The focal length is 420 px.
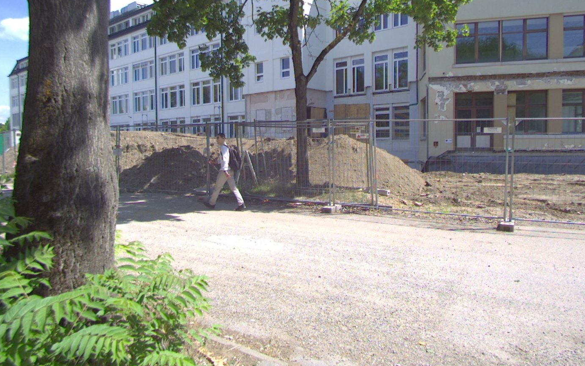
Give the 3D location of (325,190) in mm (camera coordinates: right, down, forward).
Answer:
(808, 171, 10406)

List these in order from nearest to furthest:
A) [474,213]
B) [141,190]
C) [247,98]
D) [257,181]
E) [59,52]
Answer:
[59,52]
[474,213]
[257,181]
[141,190]
[247,98]

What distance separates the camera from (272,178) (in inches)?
475

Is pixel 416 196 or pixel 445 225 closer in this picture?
pixel 445 225

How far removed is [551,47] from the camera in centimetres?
2472

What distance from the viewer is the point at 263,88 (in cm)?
3715

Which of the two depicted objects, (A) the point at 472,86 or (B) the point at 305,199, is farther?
(A) the point at 472,86

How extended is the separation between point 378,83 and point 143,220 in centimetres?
3693

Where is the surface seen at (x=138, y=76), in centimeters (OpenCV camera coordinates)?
(-2133, -1417, 5637)

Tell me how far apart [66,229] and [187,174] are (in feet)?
21.5

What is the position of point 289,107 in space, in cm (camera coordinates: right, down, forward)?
(-31, -622, 3566)

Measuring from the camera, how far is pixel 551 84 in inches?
975

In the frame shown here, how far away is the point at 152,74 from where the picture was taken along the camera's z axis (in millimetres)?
54558

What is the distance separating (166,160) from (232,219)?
22.3 feet

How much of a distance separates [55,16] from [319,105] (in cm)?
3500

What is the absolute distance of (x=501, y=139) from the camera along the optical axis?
25.6 m

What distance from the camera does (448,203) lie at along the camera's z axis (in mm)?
10844

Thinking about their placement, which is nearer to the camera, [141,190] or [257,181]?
[257,181]

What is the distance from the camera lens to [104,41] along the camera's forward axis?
245 cm

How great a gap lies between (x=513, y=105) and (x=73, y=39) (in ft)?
90.9

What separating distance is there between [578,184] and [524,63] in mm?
12119

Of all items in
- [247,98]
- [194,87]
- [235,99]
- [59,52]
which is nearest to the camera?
[59,52]

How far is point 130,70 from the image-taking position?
2262 inches
